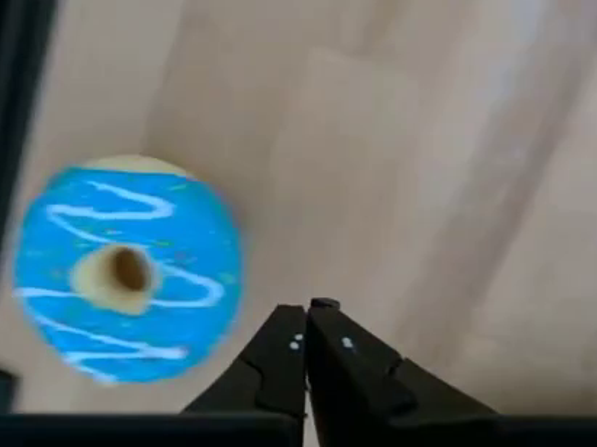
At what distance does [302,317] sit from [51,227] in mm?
104

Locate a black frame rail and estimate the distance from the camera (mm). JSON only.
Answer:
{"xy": [9, 145], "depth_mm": 177}

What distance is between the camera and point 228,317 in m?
0.161

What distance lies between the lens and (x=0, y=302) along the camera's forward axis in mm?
190

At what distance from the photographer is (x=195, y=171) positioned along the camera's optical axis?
176 mm

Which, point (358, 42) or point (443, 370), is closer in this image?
point (358, 42)

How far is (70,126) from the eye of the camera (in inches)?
6.87

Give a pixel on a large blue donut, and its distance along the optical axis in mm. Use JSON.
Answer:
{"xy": [128, 269], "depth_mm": 171}

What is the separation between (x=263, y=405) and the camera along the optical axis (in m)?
0.059

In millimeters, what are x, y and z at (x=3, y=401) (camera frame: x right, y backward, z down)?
(-130, -193, 78)

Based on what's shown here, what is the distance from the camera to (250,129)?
0.567 feet

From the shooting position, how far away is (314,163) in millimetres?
174

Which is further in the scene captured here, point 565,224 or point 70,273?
point 565,224

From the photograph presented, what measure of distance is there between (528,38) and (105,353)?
18.0cm

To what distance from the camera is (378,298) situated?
183 mm

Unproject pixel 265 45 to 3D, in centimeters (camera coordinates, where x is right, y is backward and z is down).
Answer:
(-1.2, -16.7, -6.3)

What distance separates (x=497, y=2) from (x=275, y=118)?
3.26 inches

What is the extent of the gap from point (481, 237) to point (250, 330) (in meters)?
0.094
